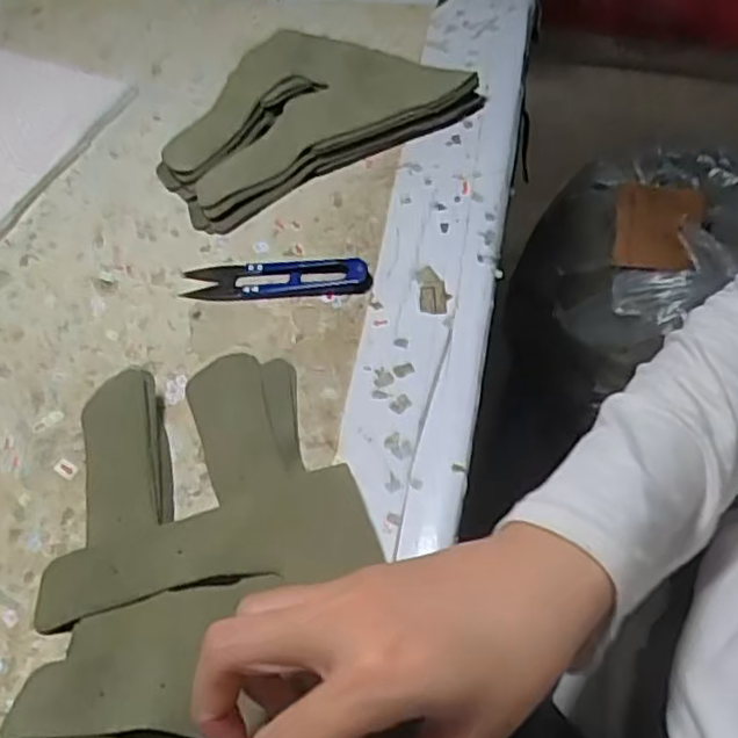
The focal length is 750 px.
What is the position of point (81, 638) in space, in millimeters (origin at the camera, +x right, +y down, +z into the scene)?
(-118, 110, 308)

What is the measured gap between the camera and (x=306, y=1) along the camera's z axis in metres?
0.59

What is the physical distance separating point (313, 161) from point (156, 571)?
258mm

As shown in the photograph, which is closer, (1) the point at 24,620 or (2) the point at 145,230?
(1) the point at 24,620

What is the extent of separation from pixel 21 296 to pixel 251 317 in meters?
0.14

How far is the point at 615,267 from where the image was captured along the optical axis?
710mm

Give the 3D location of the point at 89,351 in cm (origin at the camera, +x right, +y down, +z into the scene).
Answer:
(-14.9, -1.0, 40.1)

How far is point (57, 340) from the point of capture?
407mm

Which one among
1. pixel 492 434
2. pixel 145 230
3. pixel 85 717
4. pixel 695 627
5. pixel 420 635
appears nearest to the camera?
pixel 420 635

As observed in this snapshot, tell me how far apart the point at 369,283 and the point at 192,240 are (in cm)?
11.2

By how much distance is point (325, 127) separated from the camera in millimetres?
481

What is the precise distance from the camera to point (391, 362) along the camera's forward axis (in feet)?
1.26

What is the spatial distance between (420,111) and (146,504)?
0.28m

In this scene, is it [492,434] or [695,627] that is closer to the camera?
[695,627]

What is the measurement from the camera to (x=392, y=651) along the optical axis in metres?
0.23

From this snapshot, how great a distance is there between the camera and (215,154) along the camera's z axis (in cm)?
46.9

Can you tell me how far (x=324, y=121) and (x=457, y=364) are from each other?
0.20m

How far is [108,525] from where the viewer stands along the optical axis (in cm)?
33.3

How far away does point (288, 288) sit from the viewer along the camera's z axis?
412mm

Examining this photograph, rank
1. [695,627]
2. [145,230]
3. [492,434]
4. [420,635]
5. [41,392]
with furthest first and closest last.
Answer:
[492,434], [145,230], [41,392], [695,627], [420,635]

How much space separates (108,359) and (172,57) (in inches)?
10.28

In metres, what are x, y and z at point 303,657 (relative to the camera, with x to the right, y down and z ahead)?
(-0.021, 0.092, 0.240)

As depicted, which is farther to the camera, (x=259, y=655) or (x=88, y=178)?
(x=88, y=178)
